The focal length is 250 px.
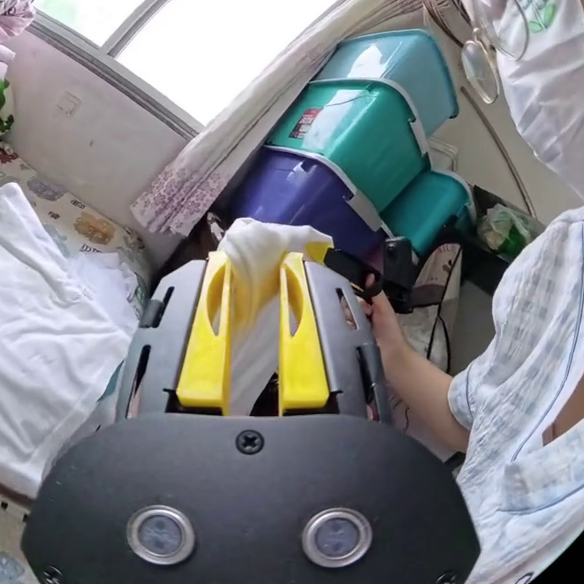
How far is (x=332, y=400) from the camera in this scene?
69 mm

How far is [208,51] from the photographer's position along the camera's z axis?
699mm

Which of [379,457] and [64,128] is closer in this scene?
[379,457]

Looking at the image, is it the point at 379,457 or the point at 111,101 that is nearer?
the point at 379,457

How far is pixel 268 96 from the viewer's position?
24.91 inches

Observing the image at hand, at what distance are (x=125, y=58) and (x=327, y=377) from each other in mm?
1309

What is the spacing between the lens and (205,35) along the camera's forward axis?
0.65 meters

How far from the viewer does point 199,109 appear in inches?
32.44

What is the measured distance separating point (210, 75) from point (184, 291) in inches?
46.81

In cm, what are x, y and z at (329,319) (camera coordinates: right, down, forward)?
(1.4, 1.0, 9.0)

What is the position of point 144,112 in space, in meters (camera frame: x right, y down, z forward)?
(-0.524, -0.634, 0.628)

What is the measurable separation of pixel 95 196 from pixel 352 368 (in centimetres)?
107.5

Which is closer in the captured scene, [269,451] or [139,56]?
[269,451]

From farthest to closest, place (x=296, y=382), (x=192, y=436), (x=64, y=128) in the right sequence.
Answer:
(x=64, y=128), (x=296, y=382), (x=192, y=436)

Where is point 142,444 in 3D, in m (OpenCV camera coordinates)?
(-0.033, 0.037, 0.046)

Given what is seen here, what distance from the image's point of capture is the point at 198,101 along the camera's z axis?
80.6cm

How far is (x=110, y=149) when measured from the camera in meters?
0.64

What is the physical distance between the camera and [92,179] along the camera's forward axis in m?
0.67

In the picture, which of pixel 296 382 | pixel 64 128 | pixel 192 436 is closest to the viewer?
pixel 192 436

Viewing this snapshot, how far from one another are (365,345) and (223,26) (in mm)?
1344

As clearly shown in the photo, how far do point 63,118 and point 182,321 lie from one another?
1074mm

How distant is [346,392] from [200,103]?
1.19 metres

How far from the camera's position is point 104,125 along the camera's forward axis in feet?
1.92
